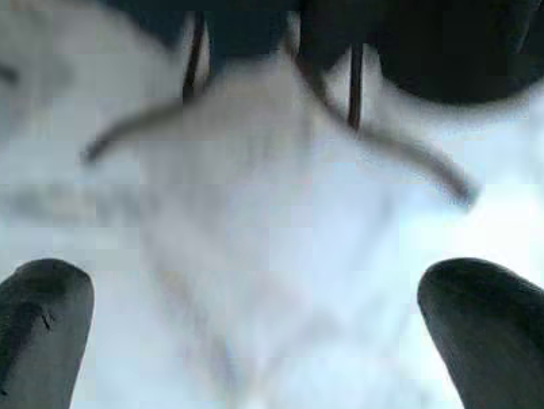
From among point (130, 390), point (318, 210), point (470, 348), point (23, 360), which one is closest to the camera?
point (23, 360)

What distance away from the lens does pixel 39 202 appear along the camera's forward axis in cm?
84.3

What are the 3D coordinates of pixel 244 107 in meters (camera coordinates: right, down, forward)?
(-0.049, -0.161, 0.938)

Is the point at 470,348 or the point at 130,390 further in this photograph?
the point at 130,390

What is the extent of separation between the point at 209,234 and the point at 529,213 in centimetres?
48.2

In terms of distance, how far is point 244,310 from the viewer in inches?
30.17

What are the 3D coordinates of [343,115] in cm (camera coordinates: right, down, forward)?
(9.8, -12.3, 79.4)

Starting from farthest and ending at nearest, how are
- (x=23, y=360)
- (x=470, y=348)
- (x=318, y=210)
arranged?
1. (x=318, y=210)
2. (x=470, y=348)
3. (x=23, y=360)

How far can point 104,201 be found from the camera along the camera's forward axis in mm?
847

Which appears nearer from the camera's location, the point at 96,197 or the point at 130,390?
the point at 130,390

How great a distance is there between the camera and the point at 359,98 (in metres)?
0.795

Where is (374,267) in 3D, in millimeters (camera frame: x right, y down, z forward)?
(146, 92, 804)

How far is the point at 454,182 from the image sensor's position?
0.822 metres

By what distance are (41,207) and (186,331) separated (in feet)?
1.016

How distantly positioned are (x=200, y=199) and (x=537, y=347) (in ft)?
2.610

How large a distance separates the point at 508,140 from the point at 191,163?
507mm

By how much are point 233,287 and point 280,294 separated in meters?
0.069

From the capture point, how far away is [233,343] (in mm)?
742

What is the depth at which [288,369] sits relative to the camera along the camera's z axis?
72.4 centimetres

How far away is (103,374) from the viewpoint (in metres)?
0.717

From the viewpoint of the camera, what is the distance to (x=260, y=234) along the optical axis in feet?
2.713

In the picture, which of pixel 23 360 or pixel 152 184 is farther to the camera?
pixel 152 184

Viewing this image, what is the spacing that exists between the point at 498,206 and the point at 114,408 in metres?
0.630
